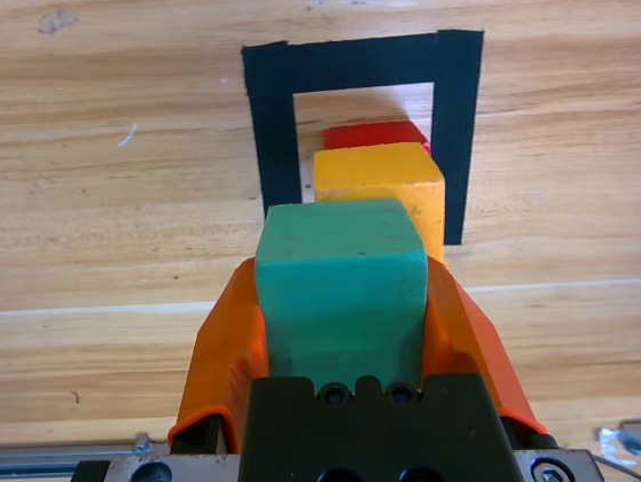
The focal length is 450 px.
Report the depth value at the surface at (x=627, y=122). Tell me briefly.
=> Its depth is about 21.0 centimetres.
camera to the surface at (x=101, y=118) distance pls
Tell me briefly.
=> Roughly 20.5 centimetres from the viewpoint.
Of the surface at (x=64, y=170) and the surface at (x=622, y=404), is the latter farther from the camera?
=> yes
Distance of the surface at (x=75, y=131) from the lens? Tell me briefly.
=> It's roughly 20.8 centimetres from the lens.
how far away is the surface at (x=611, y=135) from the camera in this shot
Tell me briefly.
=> Roughly 21.2 centimetres.
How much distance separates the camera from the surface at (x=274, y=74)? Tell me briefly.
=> 19.8 centimetres from the camera.
